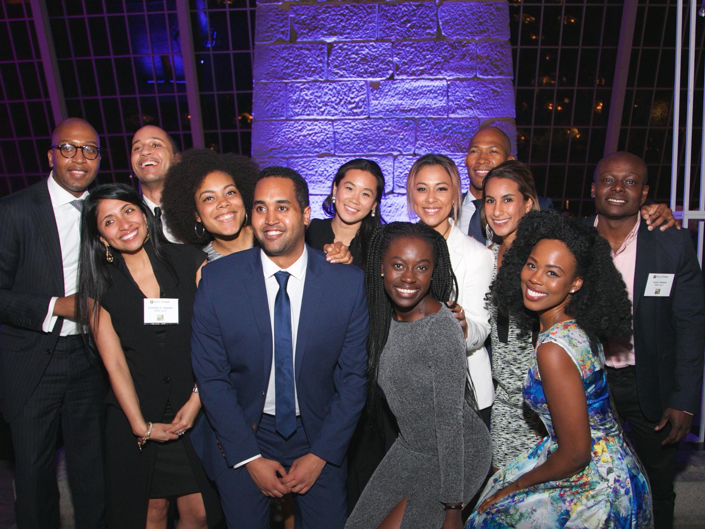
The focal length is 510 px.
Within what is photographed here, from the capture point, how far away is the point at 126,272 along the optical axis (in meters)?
2.34

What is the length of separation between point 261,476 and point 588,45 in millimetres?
11710

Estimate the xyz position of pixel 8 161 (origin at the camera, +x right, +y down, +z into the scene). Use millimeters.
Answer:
(-8170, -2448, 12215)

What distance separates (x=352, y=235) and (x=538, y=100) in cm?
1002

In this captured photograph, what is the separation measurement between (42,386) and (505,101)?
337cm

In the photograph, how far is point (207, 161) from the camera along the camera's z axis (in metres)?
2.84

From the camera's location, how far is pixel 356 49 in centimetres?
365

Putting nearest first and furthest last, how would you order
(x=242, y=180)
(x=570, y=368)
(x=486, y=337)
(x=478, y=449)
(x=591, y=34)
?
1. (x=570, y=368)
2. (x=478, y=449)
3. (x=486, y=337)
4. (x=242, y=180)
5. (x=591, y=34)

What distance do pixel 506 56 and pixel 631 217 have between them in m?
1.68

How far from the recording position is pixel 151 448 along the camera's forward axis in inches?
89.8

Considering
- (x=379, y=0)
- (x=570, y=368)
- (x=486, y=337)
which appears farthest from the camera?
(x=379, y=0)

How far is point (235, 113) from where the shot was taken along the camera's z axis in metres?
11.4

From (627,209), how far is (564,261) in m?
0.91

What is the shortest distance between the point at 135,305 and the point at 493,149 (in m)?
2.24

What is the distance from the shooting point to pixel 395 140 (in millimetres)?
3712

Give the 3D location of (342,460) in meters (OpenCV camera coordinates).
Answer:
(-0.04, 0.81, 2.10)

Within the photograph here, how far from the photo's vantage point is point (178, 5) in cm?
957

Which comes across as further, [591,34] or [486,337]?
[591,34]

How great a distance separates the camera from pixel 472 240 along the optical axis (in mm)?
2598

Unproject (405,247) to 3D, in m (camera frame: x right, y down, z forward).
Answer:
(0.22, -0.07, 2.09)

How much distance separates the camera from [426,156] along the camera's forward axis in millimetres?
2791

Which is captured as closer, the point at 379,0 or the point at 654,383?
the point at 654,383

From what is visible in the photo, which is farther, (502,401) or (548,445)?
(502,401)
